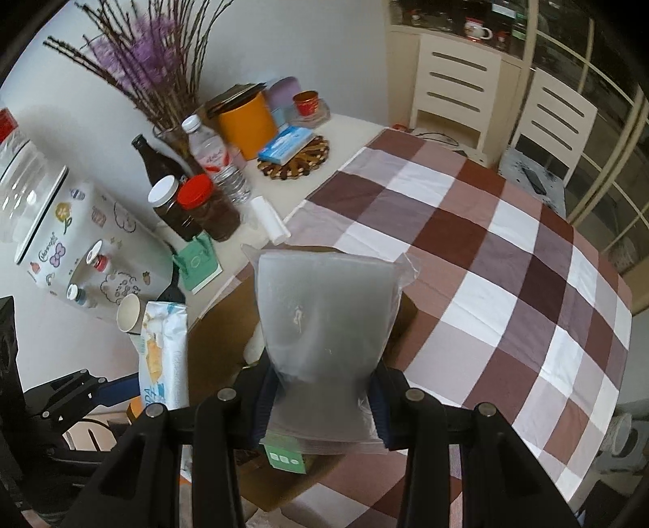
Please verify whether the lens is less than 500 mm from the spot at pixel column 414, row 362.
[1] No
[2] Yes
2

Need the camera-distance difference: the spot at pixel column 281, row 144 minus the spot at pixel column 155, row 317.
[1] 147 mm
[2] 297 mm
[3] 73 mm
2

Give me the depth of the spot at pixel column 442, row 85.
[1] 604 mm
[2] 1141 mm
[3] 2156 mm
1

